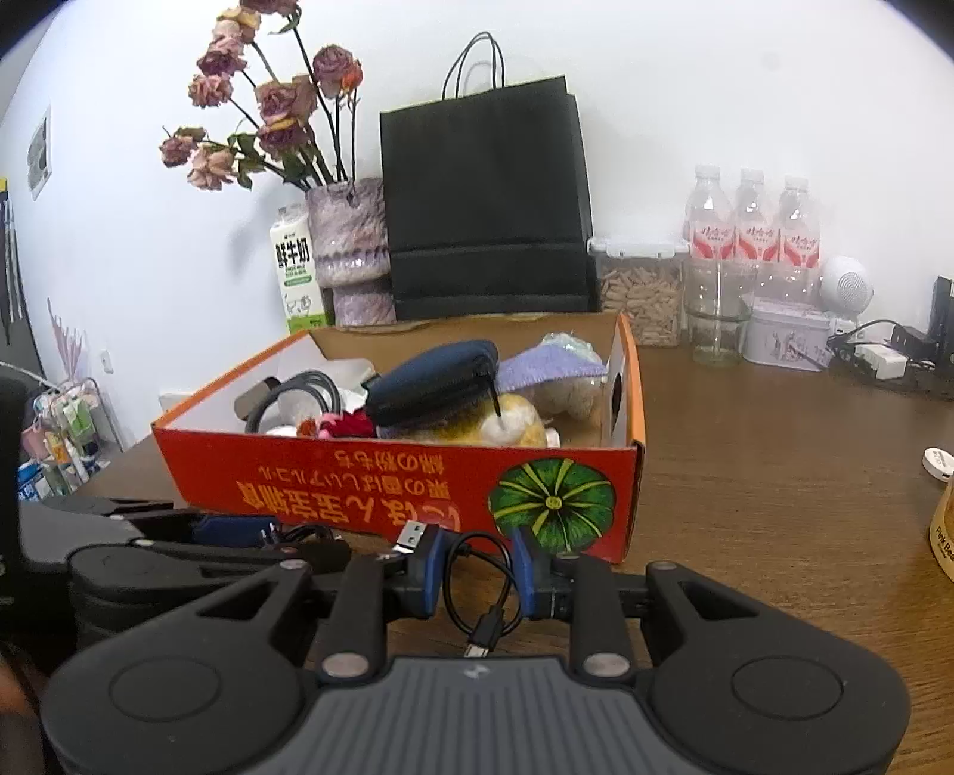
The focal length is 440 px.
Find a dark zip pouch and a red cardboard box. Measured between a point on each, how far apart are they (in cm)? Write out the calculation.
Dark zip pouch: at (455, 375), depth ≈ 21.2 cm
Red cardboard box: at (574, 493), depth ≈ 19.6 cm
Offset across the image ≈ 7.7 cm
Depth offset = 21.2 - 19.6 = 1.6 cm
Distance = sqrt(offset across the image^2 + depth offset^2) = sqrt(7.7^2 + 1.6^2) = 7.9 cm
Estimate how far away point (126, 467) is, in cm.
37.5
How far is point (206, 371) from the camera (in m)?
0.98
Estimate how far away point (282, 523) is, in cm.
26.9
